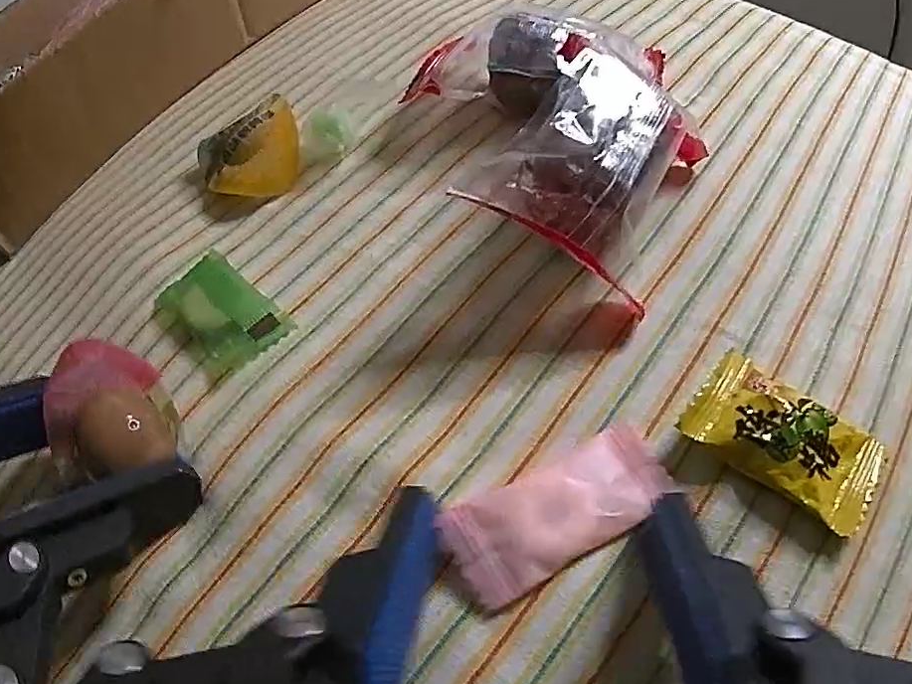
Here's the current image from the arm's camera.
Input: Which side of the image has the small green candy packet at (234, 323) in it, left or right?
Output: Left
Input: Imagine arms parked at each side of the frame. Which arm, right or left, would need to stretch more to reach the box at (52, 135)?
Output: Right
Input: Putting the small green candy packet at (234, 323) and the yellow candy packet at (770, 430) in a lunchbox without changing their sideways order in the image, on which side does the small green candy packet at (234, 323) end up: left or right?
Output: Left
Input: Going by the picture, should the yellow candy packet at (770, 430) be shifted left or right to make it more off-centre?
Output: Right
